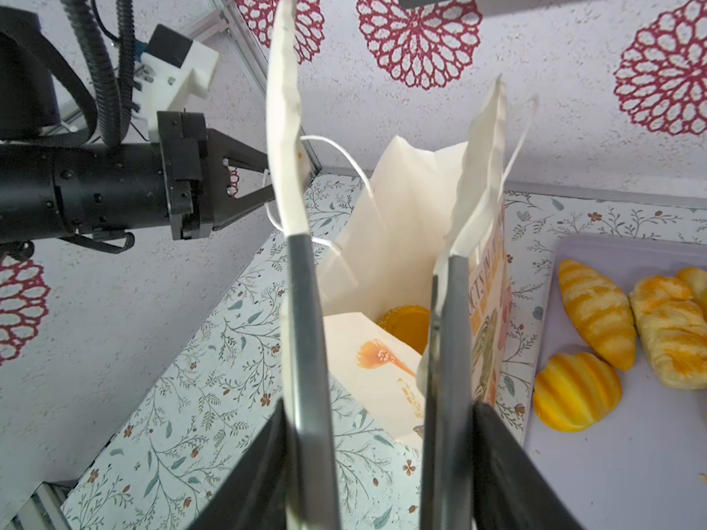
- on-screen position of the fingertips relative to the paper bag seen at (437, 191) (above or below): below
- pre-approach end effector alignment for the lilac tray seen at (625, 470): 9.3 in right / 10.5 in down
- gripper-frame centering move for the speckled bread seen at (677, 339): 11.7 in right / 6.7 in down
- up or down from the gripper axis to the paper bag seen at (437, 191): down
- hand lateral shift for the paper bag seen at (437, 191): 2.2 in right
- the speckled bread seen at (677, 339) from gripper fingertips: 15.7 in
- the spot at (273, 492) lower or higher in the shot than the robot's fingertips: lower
